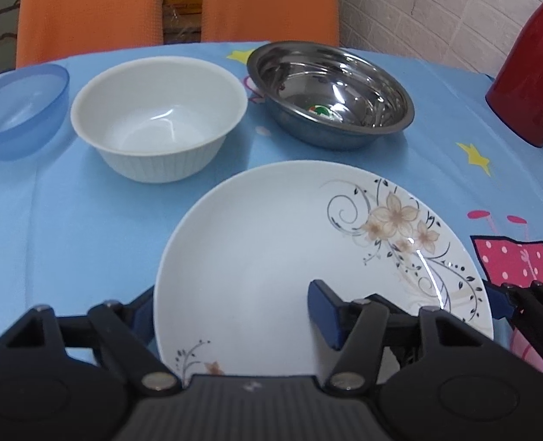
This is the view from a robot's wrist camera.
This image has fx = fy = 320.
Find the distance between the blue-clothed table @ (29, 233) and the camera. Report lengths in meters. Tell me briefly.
In this image, the depth of the blue-clothed table @ (29, 233) is roughly 0.157 m.
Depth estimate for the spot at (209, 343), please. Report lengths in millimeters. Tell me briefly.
The range from the camera to the spot at (209, 343) is 133 mm.
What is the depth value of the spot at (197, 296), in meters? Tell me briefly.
In this image, the depth of the spot at (197, 296) is roughly 0.139 m.
